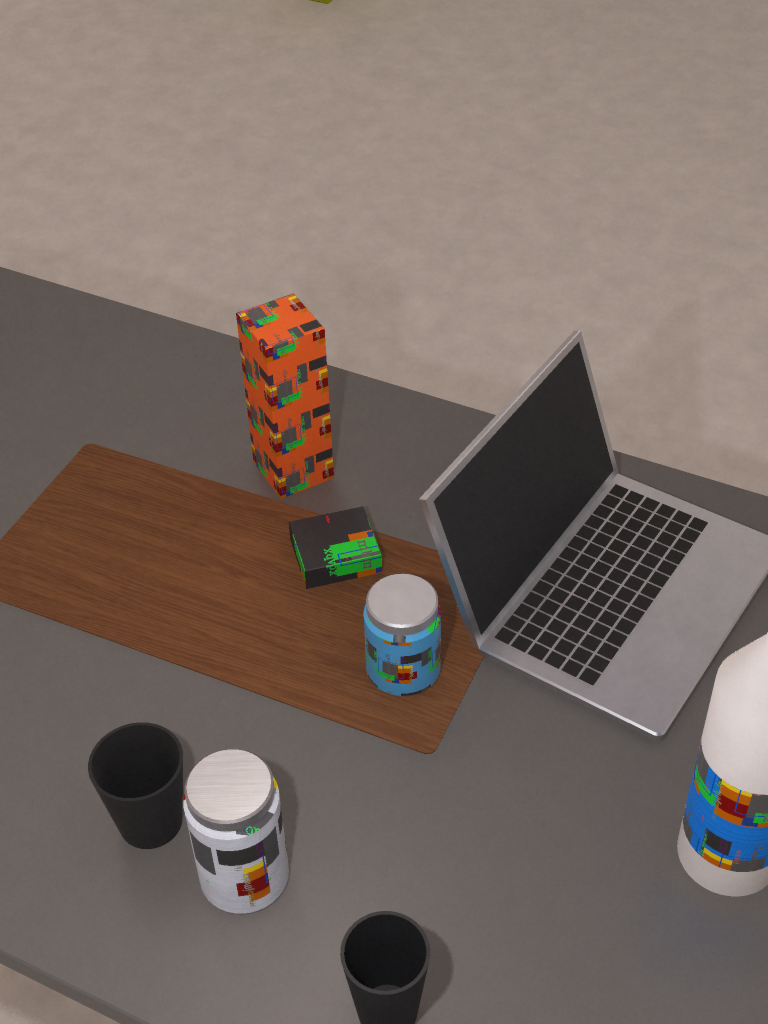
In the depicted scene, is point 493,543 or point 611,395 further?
point 611,395

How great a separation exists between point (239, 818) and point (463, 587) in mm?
359

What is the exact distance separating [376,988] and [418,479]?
61.2 cm

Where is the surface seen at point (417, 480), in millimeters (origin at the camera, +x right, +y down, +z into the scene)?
(38, -36, 1583)

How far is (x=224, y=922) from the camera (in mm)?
1199

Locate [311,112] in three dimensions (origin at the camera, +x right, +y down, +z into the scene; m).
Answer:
(-0.189, -1.044, 3.654)

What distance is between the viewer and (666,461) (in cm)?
268.2

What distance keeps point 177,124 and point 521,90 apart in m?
0.91

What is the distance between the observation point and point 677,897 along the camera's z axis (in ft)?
3.96

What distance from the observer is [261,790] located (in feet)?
3.69

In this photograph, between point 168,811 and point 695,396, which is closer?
point 168,811

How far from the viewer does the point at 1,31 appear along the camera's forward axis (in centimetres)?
402.0

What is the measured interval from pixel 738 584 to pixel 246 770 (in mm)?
583

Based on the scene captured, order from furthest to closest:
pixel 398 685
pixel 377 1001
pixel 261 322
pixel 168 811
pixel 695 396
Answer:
pixel 695 396
pixel 261 322
pixel 398 685
pixel 168 811
pixel 377 1001

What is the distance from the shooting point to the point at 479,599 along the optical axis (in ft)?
4.53

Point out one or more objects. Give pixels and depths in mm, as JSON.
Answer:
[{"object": "cup", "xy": [140, 773], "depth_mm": 1268}, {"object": "laptop", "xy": [586, 557], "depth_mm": 1473}]

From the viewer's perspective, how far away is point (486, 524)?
1375 mm

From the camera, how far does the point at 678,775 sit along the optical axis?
4.250 feet
